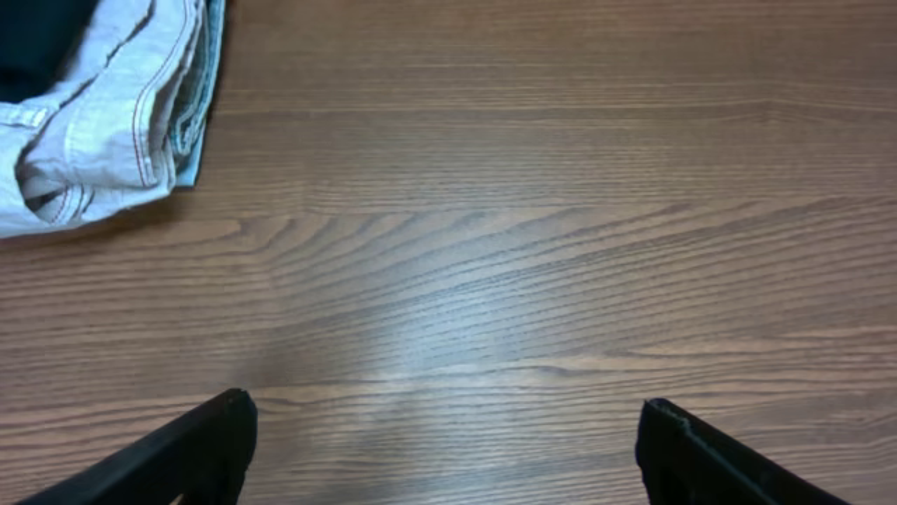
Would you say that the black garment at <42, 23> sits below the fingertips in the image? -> no
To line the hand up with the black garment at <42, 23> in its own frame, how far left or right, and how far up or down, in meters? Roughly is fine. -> left 0.22 m; up 0.08 m
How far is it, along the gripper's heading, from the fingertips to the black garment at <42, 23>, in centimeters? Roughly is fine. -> 20 cm
